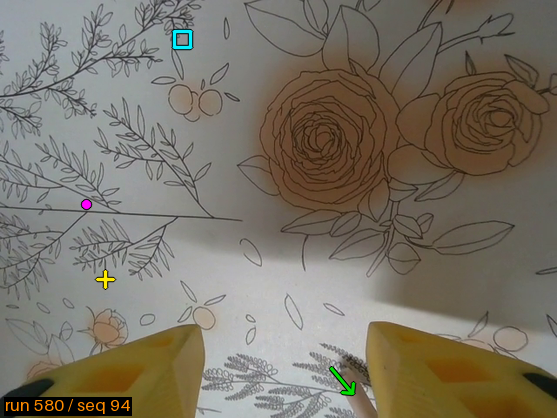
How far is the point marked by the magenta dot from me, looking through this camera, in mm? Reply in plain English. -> The point marked by the magenta dot appears at a camera distance of 130 mm.
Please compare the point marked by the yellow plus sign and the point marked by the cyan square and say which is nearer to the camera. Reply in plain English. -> Of the point marked by the cyan square and the point marked by the yellow plus sign, the one nearer the lens is the point marked by the cyan square.
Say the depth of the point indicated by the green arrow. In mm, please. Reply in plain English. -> The point indicated by the green arrow sits 113 mm from the camera.
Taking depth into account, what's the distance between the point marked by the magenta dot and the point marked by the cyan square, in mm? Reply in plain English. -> Going straight from the point marked by the magenta dot to the point marked by the cyan square covers 72 mm.
